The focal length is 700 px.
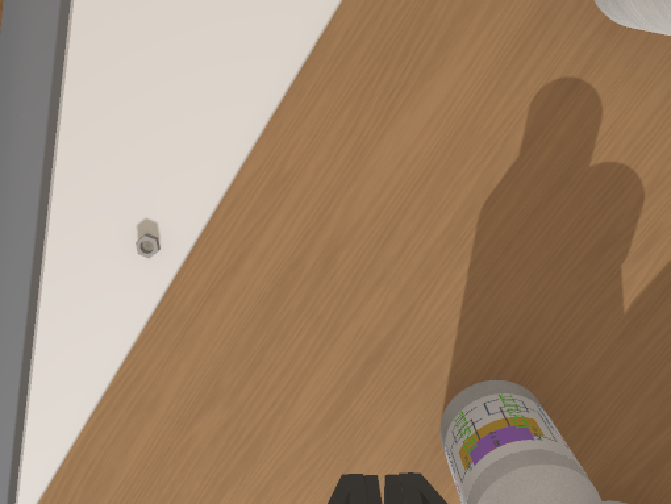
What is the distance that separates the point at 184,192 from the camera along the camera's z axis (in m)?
0.323

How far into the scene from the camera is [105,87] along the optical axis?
1.016ft

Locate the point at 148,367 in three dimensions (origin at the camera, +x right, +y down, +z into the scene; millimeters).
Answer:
(-93, 57, 345)

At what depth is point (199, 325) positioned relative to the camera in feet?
1.114

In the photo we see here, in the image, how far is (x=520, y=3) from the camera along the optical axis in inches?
12.01

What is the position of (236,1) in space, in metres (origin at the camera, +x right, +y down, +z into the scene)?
(-0.042, -0.106, 0.302)

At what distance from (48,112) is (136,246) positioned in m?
0.658

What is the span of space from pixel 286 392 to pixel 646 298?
182mm

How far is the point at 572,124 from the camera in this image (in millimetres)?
320

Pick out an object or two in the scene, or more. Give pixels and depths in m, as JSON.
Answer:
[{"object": "bottle", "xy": [524, 488], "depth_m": 0.274}, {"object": "nut", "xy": [145, 252], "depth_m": 0.327}]

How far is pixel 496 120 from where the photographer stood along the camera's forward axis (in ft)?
1.043

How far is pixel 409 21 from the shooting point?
1.003ft

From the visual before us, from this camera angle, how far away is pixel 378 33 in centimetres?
30.6

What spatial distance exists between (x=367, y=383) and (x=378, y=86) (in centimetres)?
14.4

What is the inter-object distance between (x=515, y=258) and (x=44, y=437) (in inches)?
9.92
